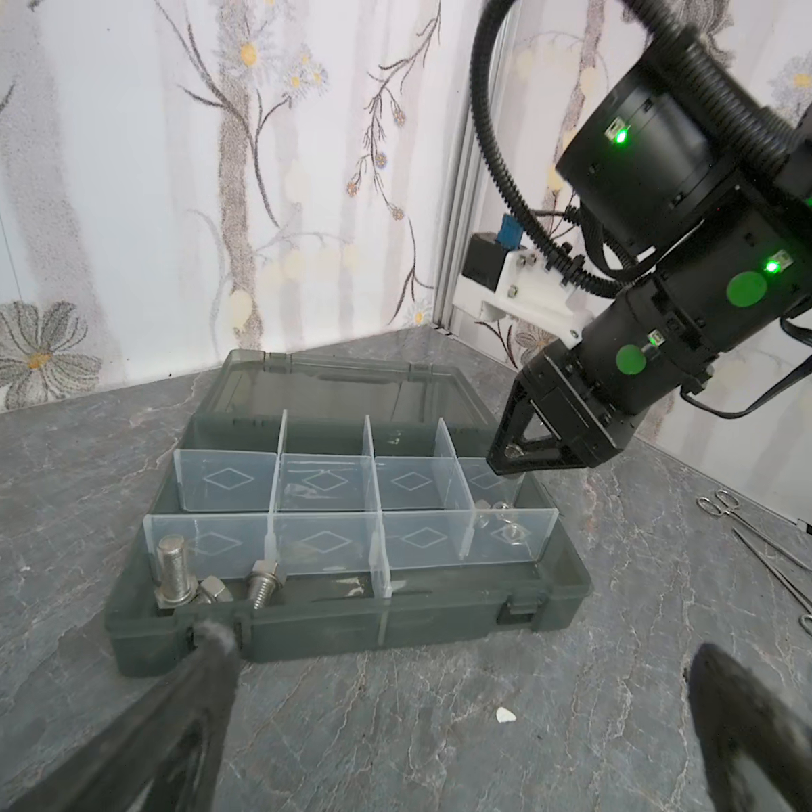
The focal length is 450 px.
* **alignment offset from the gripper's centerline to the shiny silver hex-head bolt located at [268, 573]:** Left: 124 millimeters; down: 141 millimeters.
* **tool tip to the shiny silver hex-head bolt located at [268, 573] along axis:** 155 millimeters.
